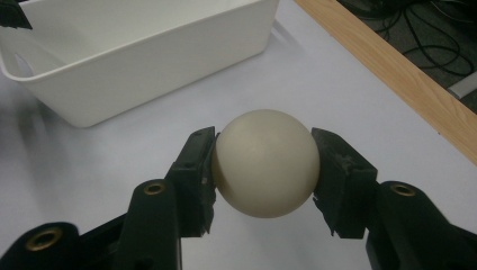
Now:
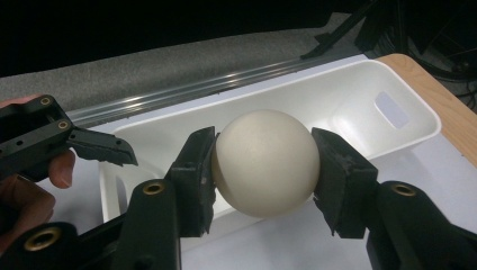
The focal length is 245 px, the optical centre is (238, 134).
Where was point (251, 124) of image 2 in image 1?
moved
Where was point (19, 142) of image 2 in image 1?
out of view
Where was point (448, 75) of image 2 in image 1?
[367, 14]
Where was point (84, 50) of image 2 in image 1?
out of view
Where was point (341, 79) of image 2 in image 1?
out of view
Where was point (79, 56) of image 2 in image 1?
out of view
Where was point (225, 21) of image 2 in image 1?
out of view
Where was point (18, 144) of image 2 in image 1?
out of view
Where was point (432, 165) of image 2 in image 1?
[308, 44]
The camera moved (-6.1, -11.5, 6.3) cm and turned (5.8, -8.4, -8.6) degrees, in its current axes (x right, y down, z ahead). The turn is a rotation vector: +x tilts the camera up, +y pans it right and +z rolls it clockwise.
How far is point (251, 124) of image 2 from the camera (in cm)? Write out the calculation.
Match in image 1: it moved, so can't triangulate
Estimated depth: about 9.5 cm
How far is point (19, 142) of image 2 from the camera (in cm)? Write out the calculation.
Match in image 1: out of view, so can't triangulate
Estimated depth: about 14.3 cm
